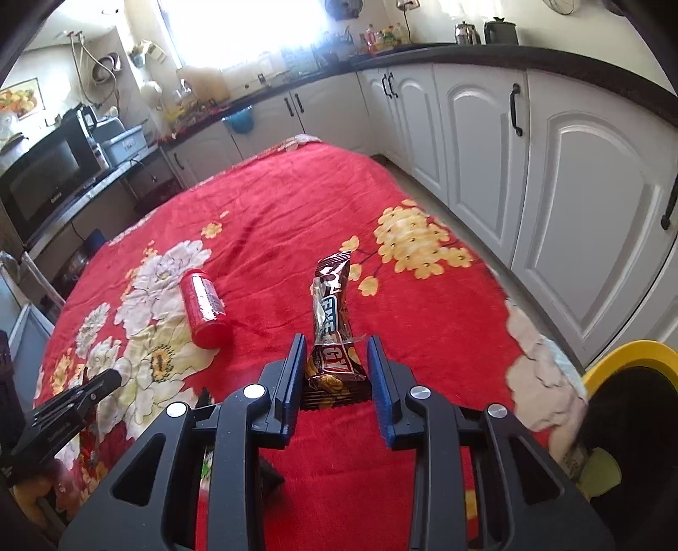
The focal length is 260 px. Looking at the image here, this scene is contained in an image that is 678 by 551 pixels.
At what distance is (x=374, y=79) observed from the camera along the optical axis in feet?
3.368

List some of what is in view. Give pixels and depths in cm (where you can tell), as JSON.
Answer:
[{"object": "microwave", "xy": [46, 182]}, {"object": "yellow-rimmed bin", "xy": [631, 360]}, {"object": "brown energy bar wrapper", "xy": [333, 305], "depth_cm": 12.4}, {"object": "red cylindrical tube", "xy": [203, 307], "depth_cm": 19.0}]

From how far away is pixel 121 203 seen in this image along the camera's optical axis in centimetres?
117.1

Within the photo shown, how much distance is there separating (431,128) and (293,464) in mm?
1035

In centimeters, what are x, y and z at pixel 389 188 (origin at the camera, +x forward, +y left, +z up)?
(25.7, -5.5, 9.4)

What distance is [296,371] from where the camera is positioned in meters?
0.093

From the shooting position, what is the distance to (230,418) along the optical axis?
0.209 ft

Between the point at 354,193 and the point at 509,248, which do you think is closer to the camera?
the point at 354,193

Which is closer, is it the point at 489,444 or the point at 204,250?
the point at 489,444

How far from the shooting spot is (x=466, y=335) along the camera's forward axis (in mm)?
134

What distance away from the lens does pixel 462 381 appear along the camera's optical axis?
11.9cm

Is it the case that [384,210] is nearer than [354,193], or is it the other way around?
[384,210]

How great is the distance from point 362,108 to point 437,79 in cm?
85.8

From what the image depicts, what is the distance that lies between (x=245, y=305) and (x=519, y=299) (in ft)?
2.706

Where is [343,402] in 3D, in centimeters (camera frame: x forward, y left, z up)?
(10.1, -0.3, -5.2)

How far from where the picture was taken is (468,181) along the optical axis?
743mm

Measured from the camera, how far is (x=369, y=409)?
0.419 ft

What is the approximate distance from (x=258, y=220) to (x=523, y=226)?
0.645 metres
